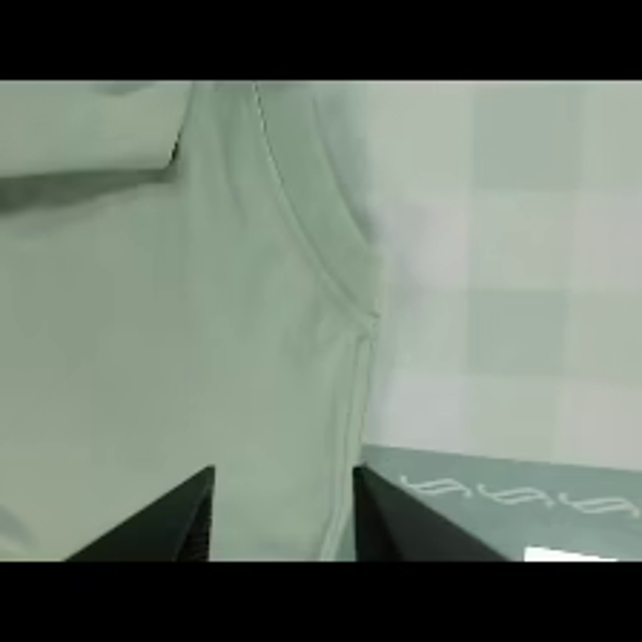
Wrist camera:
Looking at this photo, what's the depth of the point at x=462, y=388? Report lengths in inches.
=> Looks like 12.0 inches.
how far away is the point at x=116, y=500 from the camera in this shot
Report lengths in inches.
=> It's about 15.0 inches away.
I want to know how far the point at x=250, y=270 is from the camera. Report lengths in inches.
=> About 12.3 inches.
